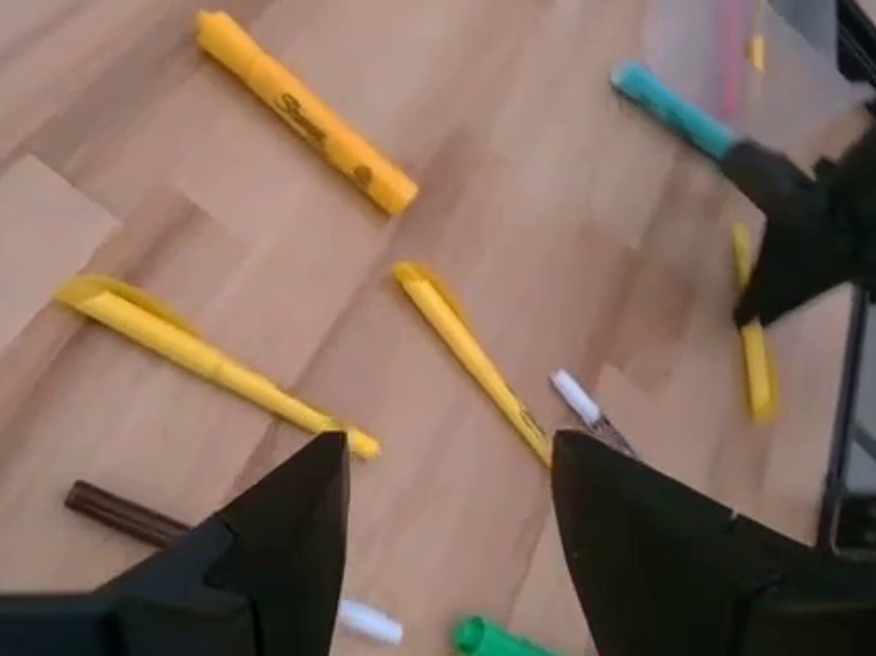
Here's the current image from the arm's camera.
Question: Sliding the green marker at column 493, row 650 away from the yellow marker at column 102, row 299? Push it left or right, as the camera sees it?
Answer: right

Question: Splitting the photo down the middle, which half would be safe to throw away if the yellow marker at column 102, row 299 is needed, right or left?
Answer: right

Question: If the photo were rotated 90 degrees clockwise, which would be further left: the green marker at column 493, row 650 or the yellow marker at column 102, row 299?
Answer: the green marker

